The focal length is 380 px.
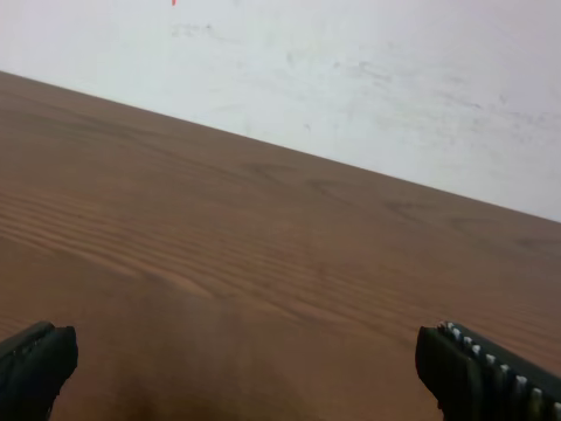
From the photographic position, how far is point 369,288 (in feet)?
1.247

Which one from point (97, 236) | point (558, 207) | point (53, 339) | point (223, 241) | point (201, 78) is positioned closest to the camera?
point (53, 339)

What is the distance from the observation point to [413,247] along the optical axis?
0.469 metres

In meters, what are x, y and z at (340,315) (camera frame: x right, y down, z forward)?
(0.052, 0.092, 0.339)

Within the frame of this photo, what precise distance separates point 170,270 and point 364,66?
1.316 feet

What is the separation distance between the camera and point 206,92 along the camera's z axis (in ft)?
1.885

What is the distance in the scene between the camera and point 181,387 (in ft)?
0.793

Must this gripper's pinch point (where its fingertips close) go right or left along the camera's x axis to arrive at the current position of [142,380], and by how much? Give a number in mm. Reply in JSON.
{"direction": "left", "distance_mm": 81}

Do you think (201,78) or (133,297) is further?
(201,78)

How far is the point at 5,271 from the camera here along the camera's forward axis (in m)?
0.271

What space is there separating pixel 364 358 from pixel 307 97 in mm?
391

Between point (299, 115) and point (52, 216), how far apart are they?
0.380m

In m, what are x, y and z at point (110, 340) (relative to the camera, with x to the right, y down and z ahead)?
(-0.117, 0.090, 0.252)

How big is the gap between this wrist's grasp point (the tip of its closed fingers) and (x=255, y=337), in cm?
20.8

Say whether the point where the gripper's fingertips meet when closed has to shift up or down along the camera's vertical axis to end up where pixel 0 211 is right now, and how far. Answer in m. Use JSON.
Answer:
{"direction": "up", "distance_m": 0.033}

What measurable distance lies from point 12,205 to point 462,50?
1.879 ft

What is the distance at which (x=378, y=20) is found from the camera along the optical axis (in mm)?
516

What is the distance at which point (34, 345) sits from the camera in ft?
0.252

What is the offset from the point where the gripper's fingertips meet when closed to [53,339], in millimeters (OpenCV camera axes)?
(-44, -4, -11)

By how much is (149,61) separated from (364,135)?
345mm

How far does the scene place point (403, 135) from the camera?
1.949 feet

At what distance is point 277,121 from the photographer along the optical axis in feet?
1.943

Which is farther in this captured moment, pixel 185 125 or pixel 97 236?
pixel 185 125

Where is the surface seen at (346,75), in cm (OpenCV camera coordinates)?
(9.4, -19.4, 55.3)

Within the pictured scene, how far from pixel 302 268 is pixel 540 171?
1.515ft

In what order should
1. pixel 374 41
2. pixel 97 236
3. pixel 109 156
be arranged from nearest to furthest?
pixel 97 236
pixel 109 156
pixel 374 41

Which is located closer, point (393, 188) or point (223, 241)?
point (223, 241)
